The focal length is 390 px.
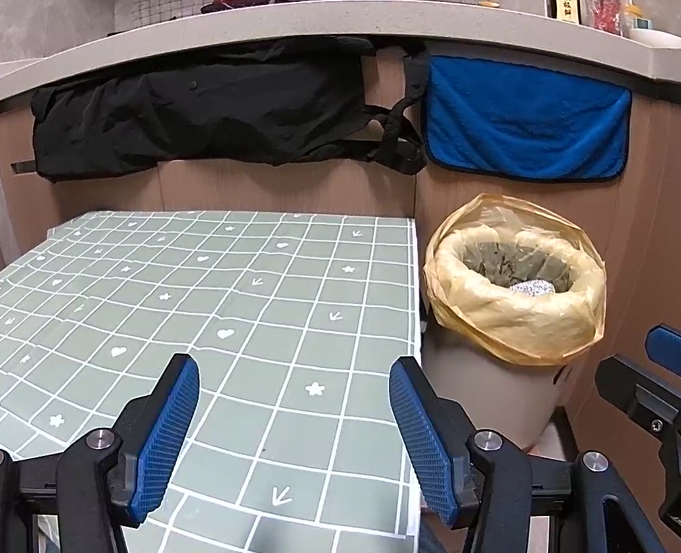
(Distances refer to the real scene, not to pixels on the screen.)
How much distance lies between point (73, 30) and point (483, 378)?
4.350 feet

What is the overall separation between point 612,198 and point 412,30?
0.424 metres

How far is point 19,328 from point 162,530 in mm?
314

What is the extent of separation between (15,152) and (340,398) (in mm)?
890

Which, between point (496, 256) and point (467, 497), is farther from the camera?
point (496, 256)

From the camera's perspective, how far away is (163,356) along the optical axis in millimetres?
319

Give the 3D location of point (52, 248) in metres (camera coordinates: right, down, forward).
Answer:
(-0.473, -0.043, 0.517)

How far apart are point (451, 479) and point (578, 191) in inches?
24.65

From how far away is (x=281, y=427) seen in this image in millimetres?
263

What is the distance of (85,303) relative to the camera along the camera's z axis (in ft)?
1.255

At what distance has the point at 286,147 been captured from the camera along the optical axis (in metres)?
0.545

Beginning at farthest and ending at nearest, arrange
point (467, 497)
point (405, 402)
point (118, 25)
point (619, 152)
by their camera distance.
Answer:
point (118, 25), point (619, 152), point (405, 402), point (467, 497)

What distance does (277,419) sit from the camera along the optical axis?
0.885 ft

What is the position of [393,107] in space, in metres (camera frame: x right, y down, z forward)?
(0.075, -0.221, 0.482)

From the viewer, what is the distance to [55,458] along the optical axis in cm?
6.4

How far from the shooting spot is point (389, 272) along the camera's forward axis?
46.3 cm

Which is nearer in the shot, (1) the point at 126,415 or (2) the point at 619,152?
(1) the point at 126,415

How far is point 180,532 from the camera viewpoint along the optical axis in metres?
0.180

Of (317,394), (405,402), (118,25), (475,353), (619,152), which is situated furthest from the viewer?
(118,25)

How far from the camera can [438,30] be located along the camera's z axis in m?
0.446

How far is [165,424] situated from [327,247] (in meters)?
0.444

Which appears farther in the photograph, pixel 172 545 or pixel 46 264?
pixel 46 264

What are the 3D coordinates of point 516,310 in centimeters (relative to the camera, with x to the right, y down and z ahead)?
(19.2, 3.8, 39.4)
